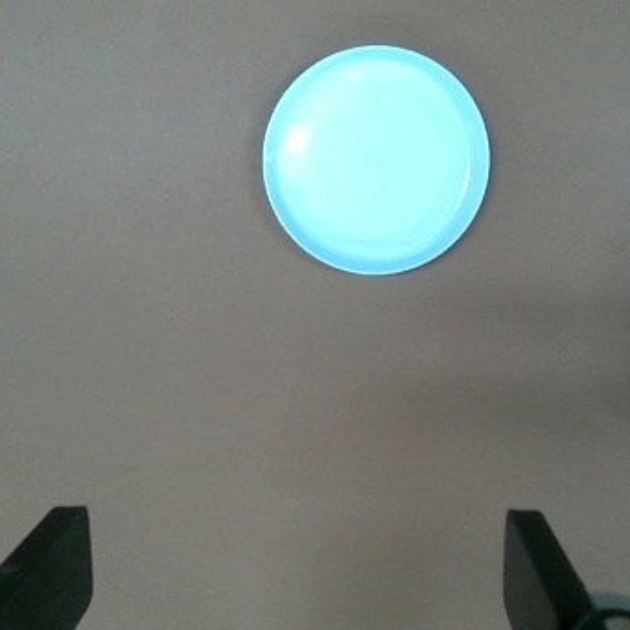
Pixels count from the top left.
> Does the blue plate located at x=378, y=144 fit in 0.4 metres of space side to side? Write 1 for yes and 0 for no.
1
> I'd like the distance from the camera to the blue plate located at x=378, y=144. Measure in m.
0.587
